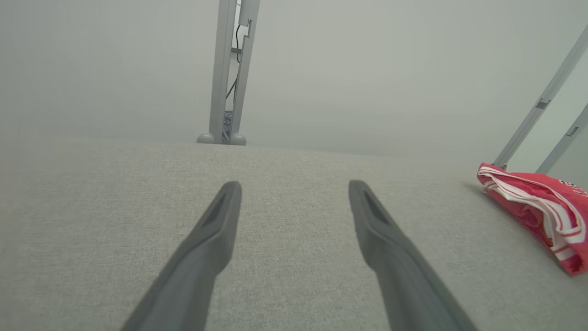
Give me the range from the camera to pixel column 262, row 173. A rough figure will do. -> 33 centimetres
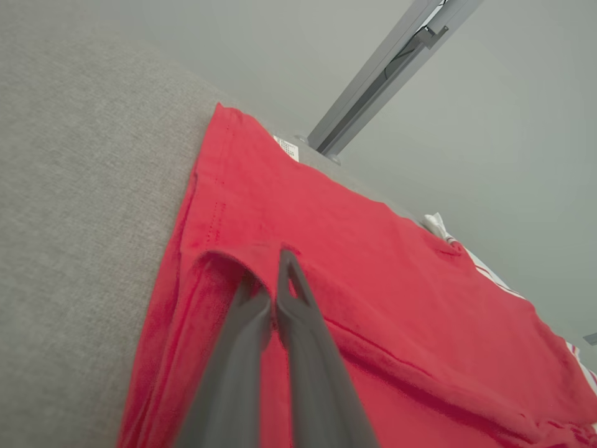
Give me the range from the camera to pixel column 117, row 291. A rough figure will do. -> 11 centimetres
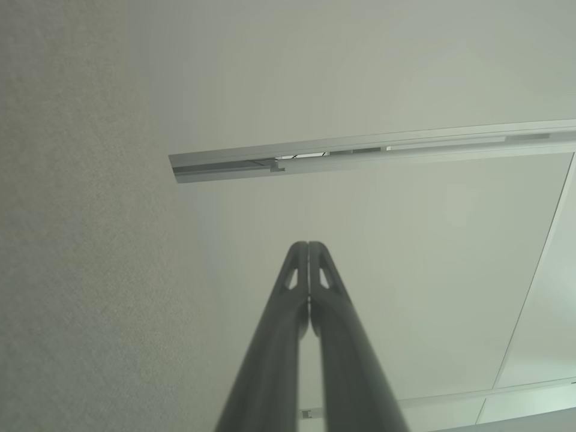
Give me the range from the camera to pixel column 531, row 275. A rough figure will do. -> 81 centimetres
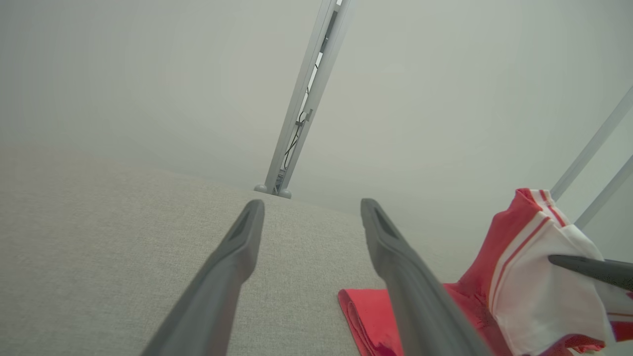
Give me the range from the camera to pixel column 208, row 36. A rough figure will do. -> 55 centimetres
